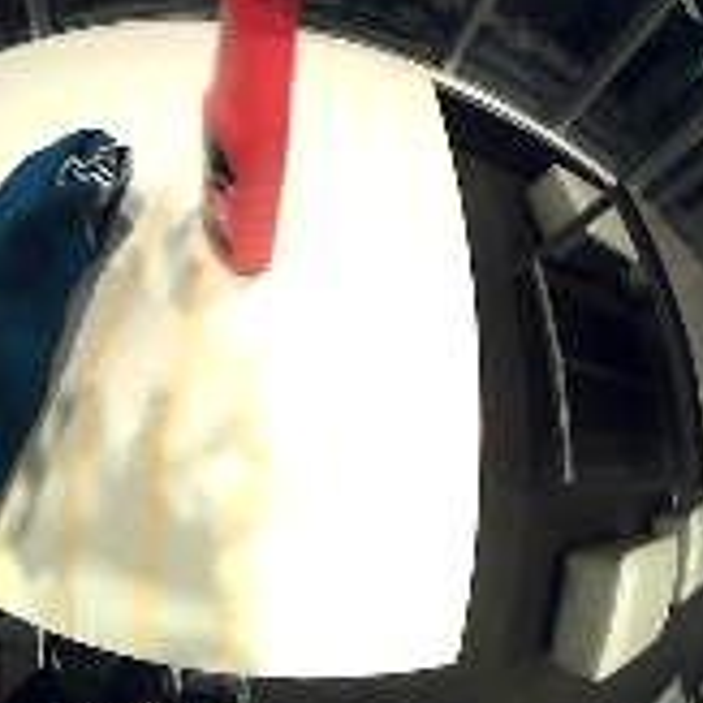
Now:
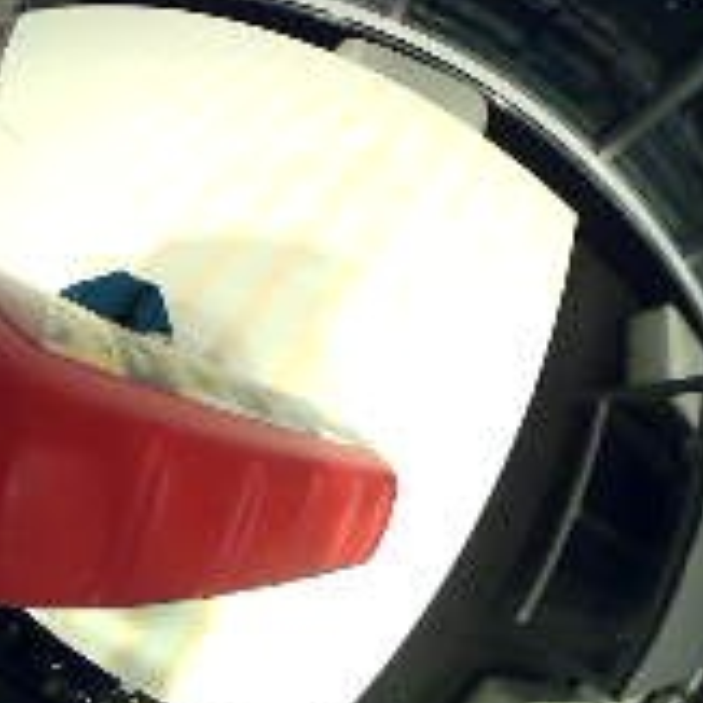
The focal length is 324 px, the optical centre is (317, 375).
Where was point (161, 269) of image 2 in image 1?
hidden
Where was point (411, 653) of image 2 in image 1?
[487, 563]
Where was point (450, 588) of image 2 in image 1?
[489, 481]
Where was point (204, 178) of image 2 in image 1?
[110, 115]
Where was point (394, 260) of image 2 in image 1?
[293, 119]
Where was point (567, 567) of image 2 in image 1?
[581, 420]
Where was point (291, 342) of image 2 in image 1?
hidden
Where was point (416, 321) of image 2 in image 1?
[331, 148]
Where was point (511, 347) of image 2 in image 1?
[421, 155]
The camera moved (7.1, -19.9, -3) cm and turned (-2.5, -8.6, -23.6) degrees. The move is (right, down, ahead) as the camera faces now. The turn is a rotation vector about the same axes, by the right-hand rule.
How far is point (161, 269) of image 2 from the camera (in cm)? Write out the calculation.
Match in image 1: hidden, so can't triangulate
Estimated depth ≈ 32.5 cm
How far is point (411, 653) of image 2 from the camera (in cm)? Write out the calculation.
Match in image 1: (487, 563)
Lens distortion: too large to triangulate
Estimated depth ≈ 91.0 cm
